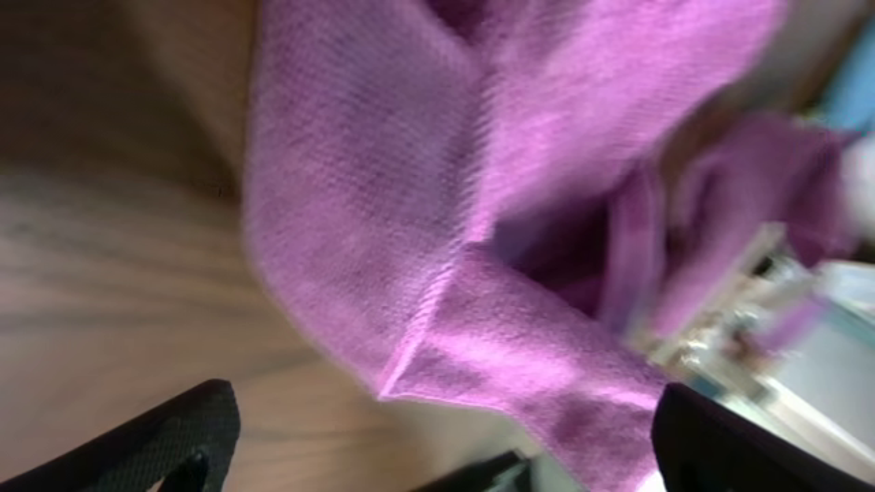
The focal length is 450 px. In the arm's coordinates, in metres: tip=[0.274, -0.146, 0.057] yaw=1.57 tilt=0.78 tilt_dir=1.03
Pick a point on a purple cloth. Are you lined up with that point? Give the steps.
Purple cloth: at (442, 246)
Going straight down, the gripper lands at: (347, 297)
Error right in the picture ≈ 0.022 m
Error up in the picture ≈ 0.014 m
Picture right, in the arm's axes = (cos(yaw), sin(yaw)) = (cos(1.57), sin(1.57)) = (0.001, 1.000)
Picture up, in the arm's axes = (-sin(yaw), cos(yaw)) = (-1.000, 0.001)
Move = error right × picture right + error up × picture up = 0.022 × (0.001, 1.000) + 0.014 × (-1.000, 0.001) = (-0.014, 0.022) m
Goal = tip + move = (0.274, -0.146) + (-0.014, 0.022) = (0.260, -0.124) m
Length of the move = √((-0.014)² + 0.022²) = 0.026 m
Lined up (within 0.02 m)? 0.026 ≥ 0.02, so no
